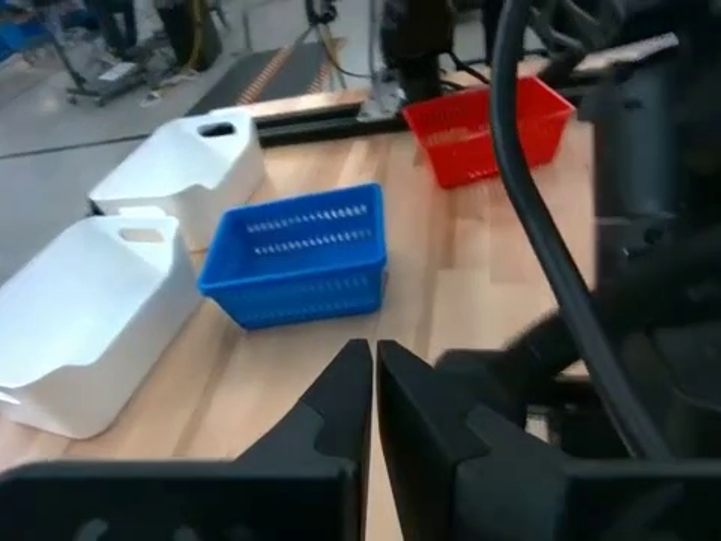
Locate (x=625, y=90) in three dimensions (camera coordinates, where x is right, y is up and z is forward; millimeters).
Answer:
(89, 60, 169)

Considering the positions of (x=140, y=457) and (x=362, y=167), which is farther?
(x=362, y=167)

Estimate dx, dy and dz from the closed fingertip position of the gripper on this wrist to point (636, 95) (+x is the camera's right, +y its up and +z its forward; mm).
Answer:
(87, 77, 55)

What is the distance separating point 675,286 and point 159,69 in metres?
4.59

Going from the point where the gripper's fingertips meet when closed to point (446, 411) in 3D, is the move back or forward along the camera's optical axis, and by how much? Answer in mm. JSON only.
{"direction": "back", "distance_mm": 38}

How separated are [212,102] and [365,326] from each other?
3.36 m

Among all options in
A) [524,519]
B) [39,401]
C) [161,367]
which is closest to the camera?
[524,519]

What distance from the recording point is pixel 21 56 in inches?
195.61

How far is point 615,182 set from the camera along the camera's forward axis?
0.17m

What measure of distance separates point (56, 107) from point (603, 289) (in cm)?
517.2

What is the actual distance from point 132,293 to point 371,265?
277mm

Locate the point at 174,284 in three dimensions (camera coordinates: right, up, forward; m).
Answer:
(-0.167, -0.013, 0.426)

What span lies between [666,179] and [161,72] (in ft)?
14.92

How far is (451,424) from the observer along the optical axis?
0.07 meters

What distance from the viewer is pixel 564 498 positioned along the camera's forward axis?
3.7 centimetres

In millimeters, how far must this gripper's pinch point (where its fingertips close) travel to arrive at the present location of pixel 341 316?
301

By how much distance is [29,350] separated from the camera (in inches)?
16.39

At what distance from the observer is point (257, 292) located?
0.37 metres

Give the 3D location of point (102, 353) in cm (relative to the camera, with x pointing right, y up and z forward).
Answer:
(-19.6, -6.3, 35.5)

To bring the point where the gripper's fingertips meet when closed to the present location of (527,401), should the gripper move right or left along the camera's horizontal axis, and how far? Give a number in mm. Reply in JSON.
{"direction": "right", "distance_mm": 61}

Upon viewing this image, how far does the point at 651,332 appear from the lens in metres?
0.16

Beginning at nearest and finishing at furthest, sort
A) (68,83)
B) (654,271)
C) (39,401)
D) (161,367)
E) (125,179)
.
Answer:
(654,271)
(39,401)
(161,367)
(125,179)
(68,83)

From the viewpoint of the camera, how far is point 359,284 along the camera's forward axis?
1.240 ft

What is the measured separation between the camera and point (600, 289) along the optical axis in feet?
0.57

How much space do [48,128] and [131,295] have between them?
166.86 inches

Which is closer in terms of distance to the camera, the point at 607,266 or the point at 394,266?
the point at 607,266
